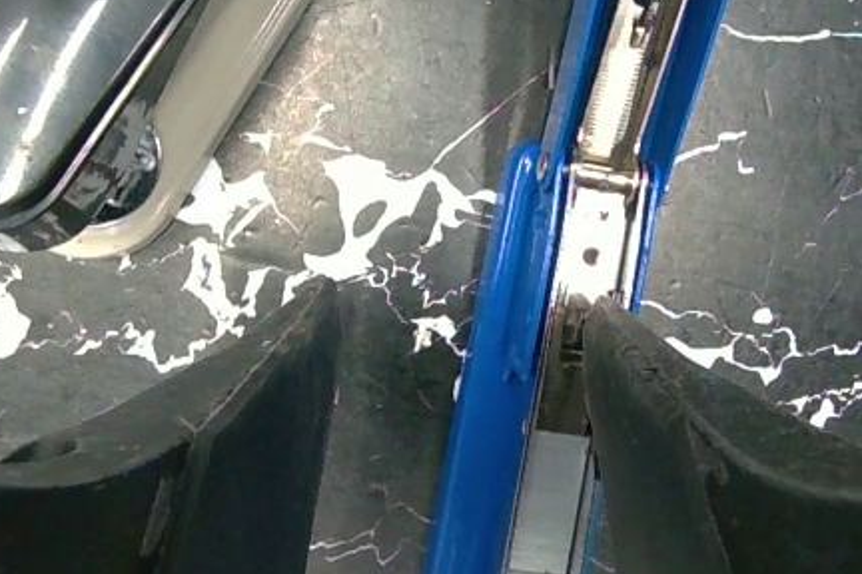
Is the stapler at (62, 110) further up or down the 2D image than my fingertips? up
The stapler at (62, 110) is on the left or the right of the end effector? left
